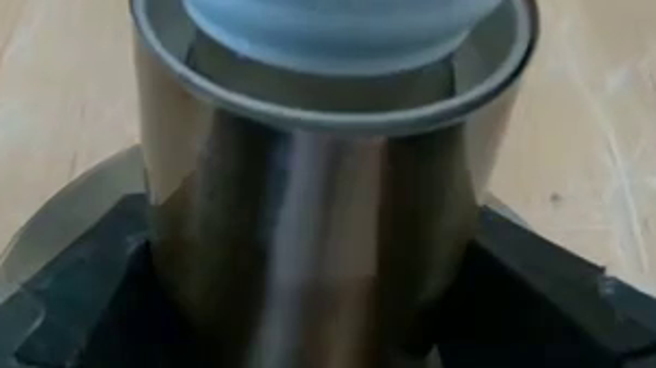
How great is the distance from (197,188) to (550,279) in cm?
3.8

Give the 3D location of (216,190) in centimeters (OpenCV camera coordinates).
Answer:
(-1.1, 0.1, 6.8)

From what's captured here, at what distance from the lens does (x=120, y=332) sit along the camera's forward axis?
7.2 centimetres

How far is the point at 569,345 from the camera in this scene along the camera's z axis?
0.228 ft

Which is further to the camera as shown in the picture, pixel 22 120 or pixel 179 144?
pixel 22 120

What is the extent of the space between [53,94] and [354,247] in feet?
0.477

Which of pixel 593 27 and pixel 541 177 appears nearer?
pixel 541 177

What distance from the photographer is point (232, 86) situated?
0.061 meters

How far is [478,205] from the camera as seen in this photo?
8.0 centimetres

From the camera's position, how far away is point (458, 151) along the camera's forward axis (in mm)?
66

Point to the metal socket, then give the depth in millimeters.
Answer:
(321, 260), 71 millimeters

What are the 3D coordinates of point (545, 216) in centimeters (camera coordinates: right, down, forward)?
(5.5, 0.8, 19.2)

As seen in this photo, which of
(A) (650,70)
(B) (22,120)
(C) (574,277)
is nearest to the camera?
(C) (574,277)

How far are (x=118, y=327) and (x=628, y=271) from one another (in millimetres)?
149

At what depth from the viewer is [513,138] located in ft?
0.669

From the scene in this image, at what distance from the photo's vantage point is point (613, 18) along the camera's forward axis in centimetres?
23.6

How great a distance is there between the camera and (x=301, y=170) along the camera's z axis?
0.063m
